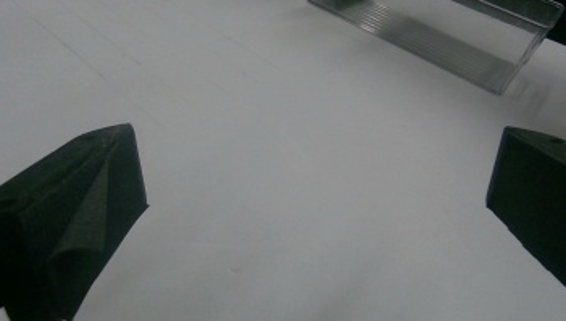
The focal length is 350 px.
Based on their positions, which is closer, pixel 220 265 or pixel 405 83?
pixel 220 265

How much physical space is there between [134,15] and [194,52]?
0.267 ft

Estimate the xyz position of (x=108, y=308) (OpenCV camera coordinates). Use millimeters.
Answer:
(-71, 61, 146)

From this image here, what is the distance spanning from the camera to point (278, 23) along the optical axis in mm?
370

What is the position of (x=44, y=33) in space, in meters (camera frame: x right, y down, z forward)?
(-0.189, -0.101, 0.282)

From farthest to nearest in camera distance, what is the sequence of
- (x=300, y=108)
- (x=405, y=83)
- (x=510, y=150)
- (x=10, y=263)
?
(x=405, y=83)
(x=300, y=108)
(x=510, y=150)
(x=10, y=263)

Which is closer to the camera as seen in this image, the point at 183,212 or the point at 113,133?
the point at 113,133

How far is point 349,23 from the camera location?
1.323ft

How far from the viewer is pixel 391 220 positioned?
20.5cm

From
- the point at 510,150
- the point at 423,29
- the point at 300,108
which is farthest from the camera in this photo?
the point at 423,29

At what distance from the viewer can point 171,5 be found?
35.7cm

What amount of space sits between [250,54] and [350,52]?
105 mm

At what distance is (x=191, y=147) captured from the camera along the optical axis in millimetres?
220

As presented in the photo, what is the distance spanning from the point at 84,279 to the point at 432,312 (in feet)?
0.518

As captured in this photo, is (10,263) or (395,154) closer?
(10,263)

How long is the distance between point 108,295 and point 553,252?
15.7 cm

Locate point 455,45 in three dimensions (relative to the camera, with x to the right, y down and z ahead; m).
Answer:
(0.193, -0.128, 0.381)

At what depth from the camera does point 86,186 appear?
67 millimetres

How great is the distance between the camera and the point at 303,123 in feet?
0.840

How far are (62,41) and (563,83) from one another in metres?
0.515

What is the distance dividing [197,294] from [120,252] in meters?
0.042

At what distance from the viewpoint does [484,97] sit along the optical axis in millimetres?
336

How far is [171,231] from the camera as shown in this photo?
0.176 m
